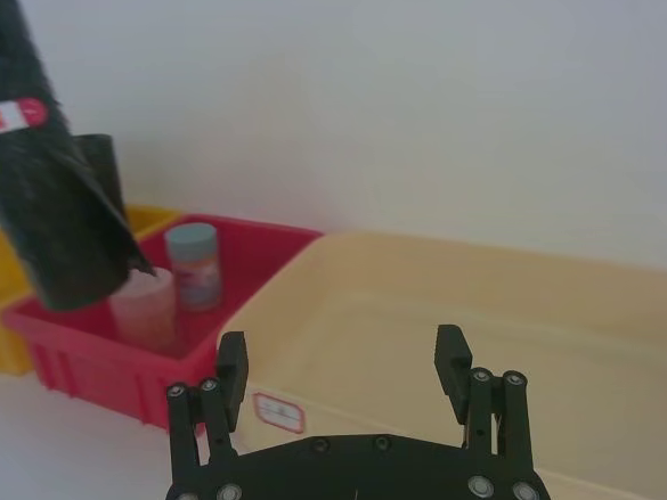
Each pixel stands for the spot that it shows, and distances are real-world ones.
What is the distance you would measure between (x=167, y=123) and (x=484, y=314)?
1.298 ft

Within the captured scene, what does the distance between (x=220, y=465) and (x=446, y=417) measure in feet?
0.86

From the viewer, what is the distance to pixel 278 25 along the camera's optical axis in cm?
40.8

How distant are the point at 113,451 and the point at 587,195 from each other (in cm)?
41.2

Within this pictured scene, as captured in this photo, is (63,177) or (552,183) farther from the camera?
(552,183)

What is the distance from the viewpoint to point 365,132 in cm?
42.2

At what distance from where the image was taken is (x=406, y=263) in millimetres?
446

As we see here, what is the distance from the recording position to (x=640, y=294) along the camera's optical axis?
0.39m

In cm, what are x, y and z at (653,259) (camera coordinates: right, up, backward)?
(26.5, -0.8, -37.4)

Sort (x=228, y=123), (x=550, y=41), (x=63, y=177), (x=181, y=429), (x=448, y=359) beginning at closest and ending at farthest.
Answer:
(x=181, y=429) → (x=448, y=359) → (x=63, y=177) → (x=550, y=41) → (x=228, y=123)

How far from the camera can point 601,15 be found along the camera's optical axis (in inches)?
12.25

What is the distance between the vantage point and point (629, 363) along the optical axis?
0.38m

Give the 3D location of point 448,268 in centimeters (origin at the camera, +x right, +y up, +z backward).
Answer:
(11.1, -1.8, -43.4)

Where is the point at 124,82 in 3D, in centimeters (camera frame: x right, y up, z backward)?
(-23.4, 18.8, -49.8)

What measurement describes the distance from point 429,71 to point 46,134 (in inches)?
11.56

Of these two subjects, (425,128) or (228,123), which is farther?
(228,123)

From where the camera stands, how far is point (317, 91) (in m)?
0.42

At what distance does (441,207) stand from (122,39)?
38.1 centimetres

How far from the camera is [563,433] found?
319 millimetres

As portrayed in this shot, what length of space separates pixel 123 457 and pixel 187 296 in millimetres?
172

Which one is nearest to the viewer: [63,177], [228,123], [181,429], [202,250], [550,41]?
[181,429]

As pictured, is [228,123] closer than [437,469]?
No

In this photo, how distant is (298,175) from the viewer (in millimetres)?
468
